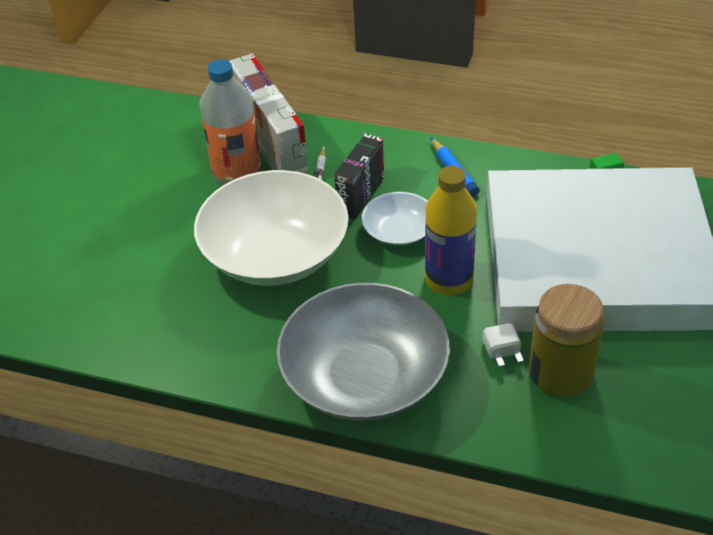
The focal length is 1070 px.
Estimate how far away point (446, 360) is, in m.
1.15
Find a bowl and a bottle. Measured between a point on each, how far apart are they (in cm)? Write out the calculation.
Bowl: at (271, 226), depth ≈ 136.6 cm
Bottle: at (229, 126), depth ≈ 134.8 cm
Difference across the image ≈ 13.6 cm
Depth difference = 136.6 − 134.8 = 1.8 cm
Straight-line distance = √(difference across the image² + depth difference²) = √(13.6² + 1.8²) = 13.7 cm
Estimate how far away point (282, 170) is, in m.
1.36
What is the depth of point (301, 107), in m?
2.69
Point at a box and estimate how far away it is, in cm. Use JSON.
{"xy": [603, 244], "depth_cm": 126.4}
